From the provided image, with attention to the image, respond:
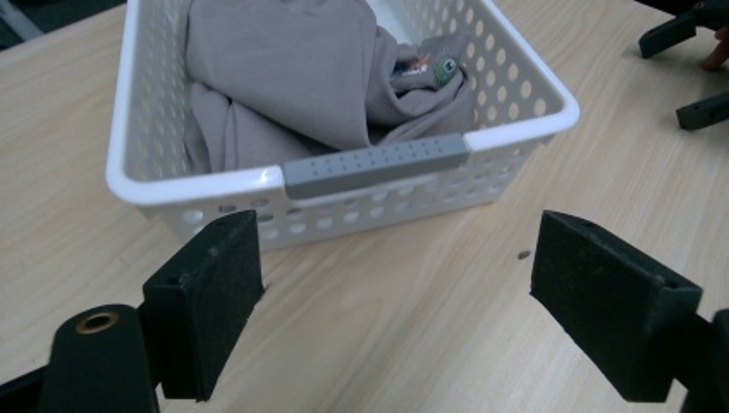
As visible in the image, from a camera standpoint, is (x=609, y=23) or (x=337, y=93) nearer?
(x=337, y=93)

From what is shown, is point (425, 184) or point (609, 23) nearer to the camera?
point (425, 184)

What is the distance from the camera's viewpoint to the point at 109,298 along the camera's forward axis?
0.199 m

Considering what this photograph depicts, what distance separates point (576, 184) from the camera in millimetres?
262

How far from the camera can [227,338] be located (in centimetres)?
7.8

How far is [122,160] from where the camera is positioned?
150 millimetres

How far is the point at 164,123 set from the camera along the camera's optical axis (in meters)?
0.209

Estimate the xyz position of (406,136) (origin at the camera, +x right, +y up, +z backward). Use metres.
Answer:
(0.024, 0.041, -0.218)

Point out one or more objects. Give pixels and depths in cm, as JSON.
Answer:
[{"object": "grey handle strip", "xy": [375, 162], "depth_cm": 15.4}]

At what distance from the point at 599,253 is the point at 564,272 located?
12 millimetres

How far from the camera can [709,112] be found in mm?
277

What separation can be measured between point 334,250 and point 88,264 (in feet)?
0.455

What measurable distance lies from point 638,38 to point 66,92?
517 millimetres

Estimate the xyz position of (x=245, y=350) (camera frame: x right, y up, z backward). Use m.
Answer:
(-0.061, -0.073, -0.189)

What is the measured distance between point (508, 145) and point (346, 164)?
0.248 ft

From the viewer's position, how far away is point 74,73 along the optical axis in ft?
0.974

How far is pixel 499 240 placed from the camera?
0.233 meters

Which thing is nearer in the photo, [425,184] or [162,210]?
[162,210]
